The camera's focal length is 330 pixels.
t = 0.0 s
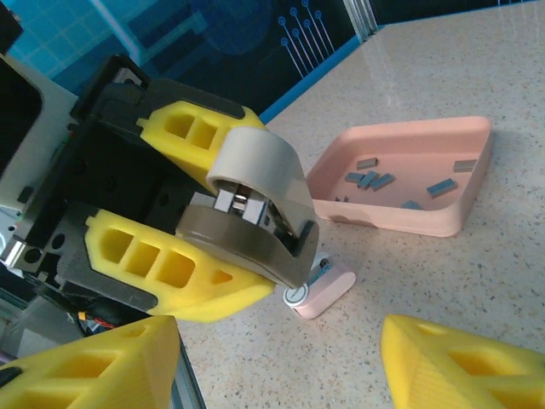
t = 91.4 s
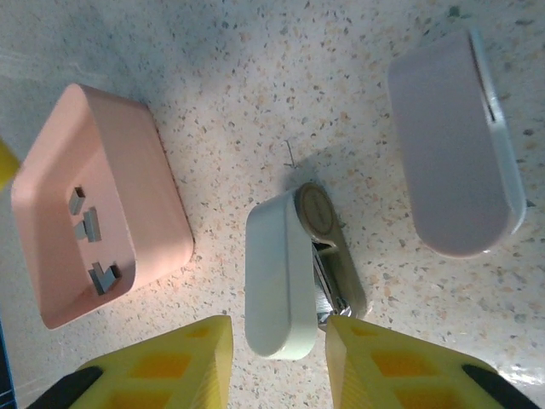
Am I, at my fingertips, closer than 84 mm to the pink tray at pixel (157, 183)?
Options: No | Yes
No

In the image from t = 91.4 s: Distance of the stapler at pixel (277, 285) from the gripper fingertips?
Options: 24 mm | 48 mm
24 mm

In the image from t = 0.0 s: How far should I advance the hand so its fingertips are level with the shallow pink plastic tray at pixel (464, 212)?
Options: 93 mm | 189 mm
189 mm

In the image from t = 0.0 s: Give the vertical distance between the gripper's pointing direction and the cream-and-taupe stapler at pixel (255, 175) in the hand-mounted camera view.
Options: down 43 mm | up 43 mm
up 43 mm

